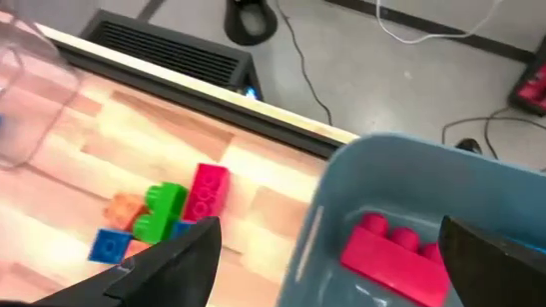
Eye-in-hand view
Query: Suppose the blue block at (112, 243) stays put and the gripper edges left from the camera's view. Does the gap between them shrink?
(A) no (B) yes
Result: (B)
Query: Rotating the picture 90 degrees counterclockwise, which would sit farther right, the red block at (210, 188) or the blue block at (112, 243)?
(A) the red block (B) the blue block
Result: (B)
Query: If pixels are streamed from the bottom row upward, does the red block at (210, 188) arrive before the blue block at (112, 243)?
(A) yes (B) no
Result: (B)
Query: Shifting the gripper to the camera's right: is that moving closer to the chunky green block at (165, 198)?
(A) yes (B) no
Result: (B)
